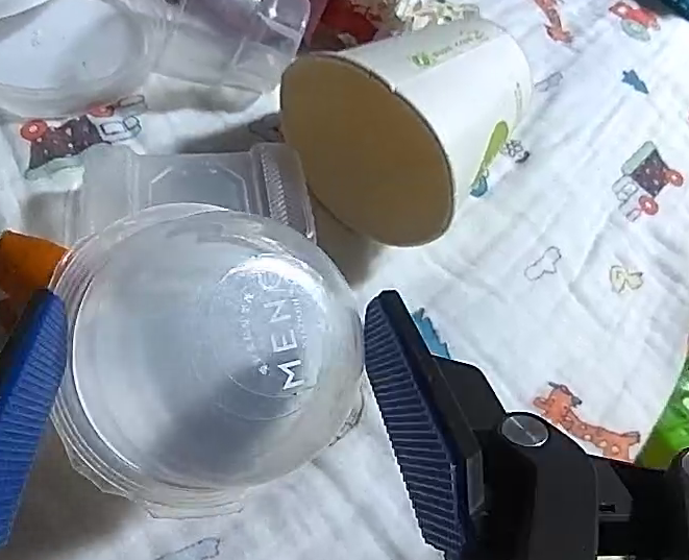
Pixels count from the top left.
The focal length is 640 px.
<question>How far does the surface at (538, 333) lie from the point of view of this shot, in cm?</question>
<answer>23.0 cm, roughly.</answer>
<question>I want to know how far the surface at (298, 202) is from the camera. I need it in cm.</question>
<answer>The depth is 20.1 cm.</answer>
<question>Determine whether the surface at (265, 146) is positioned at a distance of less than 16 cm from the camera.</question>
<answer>no</answer>
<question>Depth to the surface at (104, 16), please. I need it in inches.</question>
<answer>I'd estimate 10.4 in.</answer>
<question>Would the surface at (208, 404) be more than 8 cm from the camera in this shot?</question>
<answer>yes</answer>
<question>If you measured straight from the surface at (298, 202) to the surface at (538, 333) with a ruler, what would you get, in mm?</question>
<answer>Around 101 mm.</answer>
